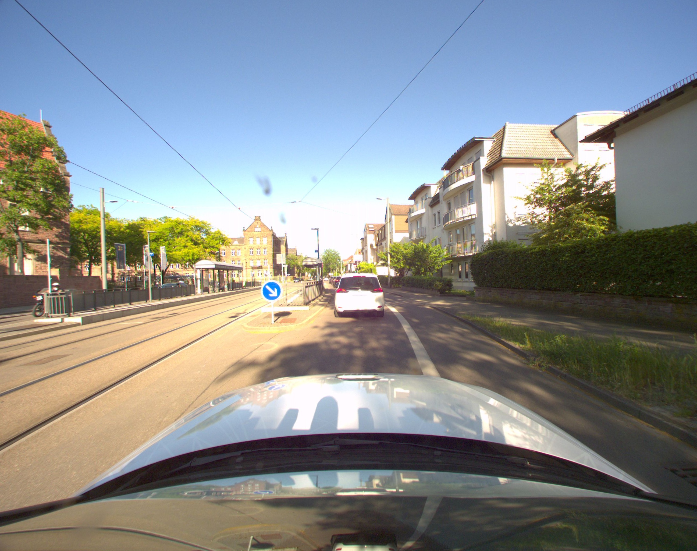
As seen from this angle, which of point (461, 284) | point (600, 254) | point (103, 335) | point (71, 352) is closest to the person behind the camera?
point (71, 352)

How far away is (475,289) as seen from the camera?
12784mm

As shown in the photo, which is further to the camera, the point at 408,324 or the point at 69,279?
the point at 69,279

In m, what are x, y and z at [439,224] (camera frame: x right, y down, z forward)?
(8.92, -5.07, 27.12)

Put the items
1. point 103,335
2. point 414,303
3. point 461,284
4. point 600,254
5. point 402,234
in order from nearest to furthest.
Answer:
point 600,254 → point 103,335 → point 414,303 → point 461,284 → point 402,234

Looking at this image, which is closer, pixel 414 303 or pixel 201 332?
pixel 201 332

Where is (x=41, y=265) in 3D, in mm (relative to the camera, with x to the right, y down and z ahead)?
(-32489, -842, 27150)

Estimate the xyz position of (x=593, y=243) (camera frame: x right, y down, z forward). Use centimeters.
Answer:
(659, -83, 717)

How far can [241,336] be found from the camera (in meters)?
7.05

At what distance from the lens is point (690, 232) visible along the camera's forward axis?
17.3 ft

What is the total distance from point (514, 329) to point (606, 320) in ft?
8.92

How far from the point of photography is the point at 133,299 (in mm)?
15695

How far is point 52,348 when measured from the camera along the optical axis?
645 cm

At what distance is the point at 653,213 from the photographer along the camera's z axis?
9.76 metres

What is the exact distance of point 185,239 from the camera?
4377 centimetres

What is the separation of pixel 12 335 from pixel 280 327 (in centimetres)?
784

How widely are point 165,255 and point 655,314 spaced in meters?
44.4

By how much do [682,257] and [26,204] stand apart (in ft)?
124

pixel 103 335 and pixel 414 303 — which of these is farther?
pixel 414 303

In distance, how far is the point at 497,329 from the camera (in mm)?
6602

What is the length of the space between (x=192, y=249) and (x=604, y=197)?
49299 mm

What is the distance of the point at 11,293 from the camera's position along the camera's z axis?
56.7ft

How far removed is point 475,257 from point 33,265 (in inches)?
1619
